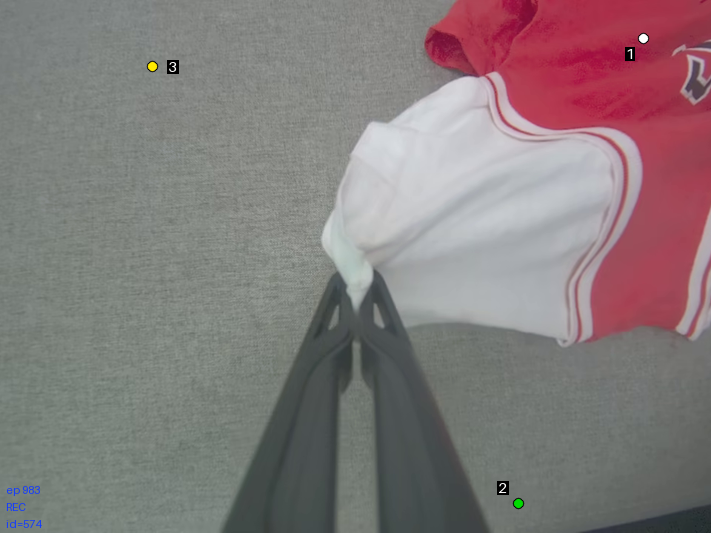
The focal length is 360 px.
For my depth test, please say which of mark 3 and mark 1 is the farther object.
mark 3

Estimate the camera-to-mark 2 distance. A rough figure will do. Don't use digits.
seventeen centimetres

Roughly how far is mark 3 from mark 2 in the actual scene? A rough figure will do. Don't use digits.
thirty-one centimetres

